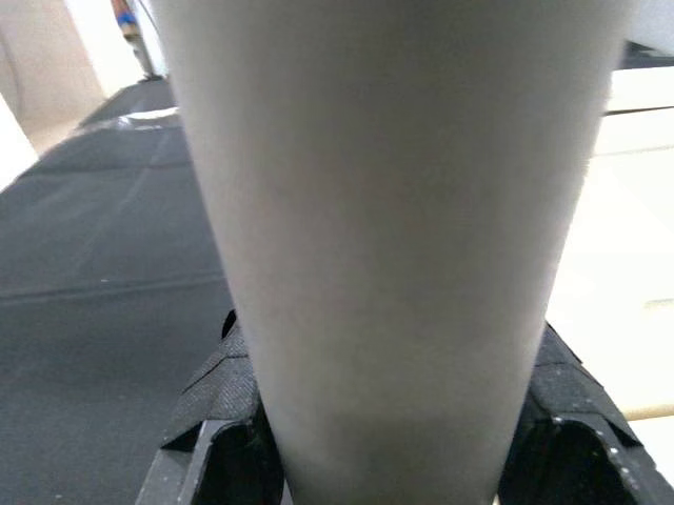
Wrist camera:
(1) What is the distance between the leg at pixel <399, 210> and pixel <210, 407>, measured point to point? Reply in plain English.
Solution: Going straight from the leg at pixel <399, 210> to pixel <210, 407> covers 4.3 cm.
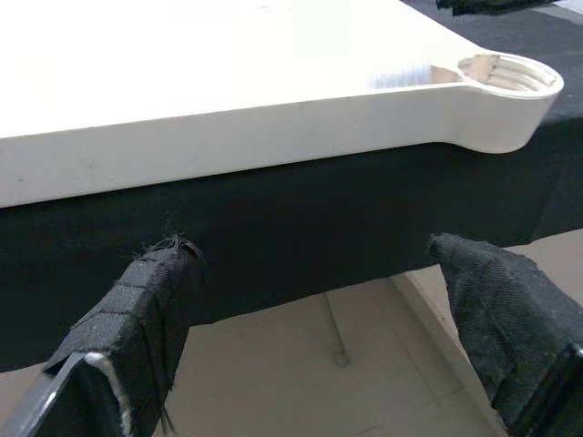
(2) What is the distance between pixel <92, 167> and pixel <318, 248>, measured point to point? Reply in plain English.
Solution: Going straight from pixel <92, 167> to pixel <318, 248> covers 11.8 cm.
